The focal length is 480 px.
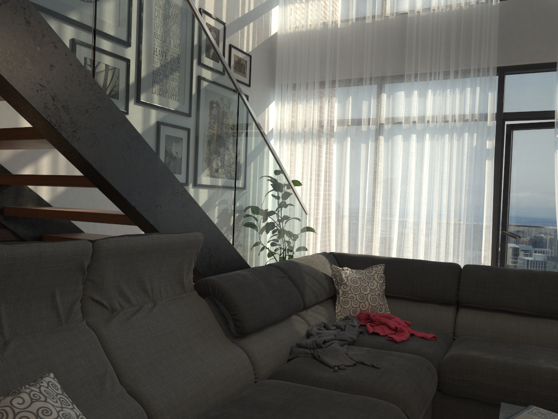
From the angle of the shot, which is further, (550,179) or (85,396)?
(550,179)

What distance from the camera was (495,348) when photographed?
8.34 feet

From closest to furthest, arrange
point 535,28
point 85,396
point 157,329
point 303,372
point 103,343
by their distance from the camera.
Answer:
point 85,396 → point 103,343 → point 157,329 → point 303,372 → point 535,28

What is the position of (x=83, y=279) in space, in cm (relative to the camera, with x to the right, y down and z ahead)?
(-68, 24, 167)

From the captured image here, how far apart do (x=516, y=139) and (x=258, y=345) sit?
3799 mm

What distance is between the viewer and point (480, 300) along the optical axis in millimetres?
2969

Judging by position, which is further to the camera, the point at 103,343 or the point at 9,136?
the point at 9,136

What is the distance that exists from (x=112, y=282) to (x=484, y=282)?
2.27 m

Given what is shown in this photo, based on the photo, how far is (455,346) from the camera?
2620 millimetres

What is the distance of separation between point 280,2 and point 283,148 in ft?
5.41

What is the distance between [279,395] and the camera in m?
1.83

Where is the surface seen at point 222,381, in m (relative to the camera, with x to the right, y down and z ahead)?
(-0.22, 0.68, 1.90)

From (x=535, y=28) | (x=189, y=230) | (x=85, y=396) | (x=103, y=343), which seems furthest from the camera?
(x=535, y=28)

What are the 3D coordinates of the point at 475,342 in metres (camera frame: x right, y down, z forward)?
(1.08, 0.73, 2.65)

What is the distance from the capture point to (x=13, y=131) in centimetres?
193

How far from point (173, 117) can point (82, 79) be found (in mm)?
570

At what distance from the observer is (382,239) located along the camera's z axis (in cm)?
490

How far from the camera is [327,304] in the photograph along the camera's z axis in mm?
3081

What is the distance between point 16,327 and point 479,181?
4091 millimetres

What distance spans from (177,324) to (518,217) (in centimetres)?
398

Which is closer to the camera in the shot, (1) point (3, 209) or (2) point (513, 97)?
(1) point (3, 209)

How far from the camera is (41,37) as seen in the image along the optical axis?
1.61m

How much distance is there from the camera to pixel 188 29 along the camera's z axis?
2.36 metres
